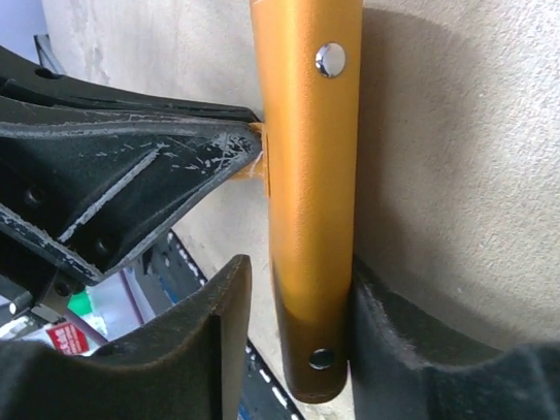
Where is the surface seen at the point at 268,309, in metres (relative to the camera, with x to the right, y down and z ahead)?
(-0.005, 0.050, 0.225)

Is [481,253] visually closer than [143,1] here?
Yes

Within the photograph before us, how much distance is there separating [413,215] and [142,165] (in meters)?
0.092

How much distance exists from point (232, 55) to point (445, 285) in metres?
0.125

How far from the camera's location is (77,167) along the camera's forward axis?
158 mm

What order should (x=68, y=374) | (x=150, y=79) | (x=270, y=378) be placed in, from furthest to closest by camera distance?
(x=150, y=79) > (x=270, y=378) > (x=68, y=374)

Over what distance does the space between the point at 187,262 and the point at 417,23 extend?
0.797 feet

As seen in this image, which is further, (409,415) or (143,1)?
(143,1)

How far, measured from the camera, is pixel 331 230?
0.111 metres

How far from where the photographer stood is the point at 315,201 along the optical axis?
0.352 feet

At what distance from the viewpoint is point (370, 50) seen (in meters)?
0.122

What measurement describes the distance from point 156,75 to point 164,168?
0.129 meters

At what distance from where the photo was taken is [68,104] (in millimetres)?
157

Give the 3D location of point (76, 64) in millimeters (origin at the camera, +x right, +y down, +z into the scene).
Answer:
(-202, -145, 454)

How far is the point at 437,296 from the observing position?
125 mm

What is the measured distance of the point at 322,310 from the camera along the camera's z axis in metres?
0.118

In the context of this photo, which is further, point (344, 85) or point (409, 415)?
point (344, 85)

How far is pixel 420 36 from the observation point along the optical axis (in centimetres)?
10.7

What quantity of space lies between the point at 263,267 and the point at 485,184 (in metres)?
0.132

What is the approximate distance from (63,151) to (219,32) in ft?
0.266

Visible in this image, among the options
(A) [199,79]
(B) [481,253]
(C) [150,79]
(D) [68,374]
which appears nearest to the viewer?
(D) [68,374]

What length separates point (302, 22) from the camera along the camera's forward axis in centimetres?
9.2

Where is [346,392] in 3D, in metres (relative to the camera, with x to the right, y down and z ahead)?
(0.028, 0.076, 0.183)
